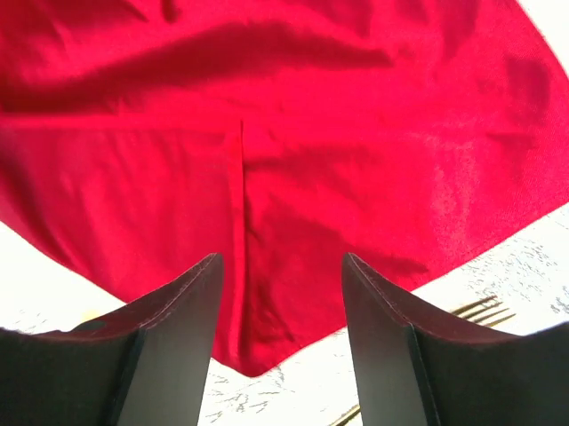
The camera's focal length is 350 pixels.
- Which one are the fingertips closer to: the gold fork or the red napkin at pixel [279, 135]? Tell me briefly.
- It's the red napkin.
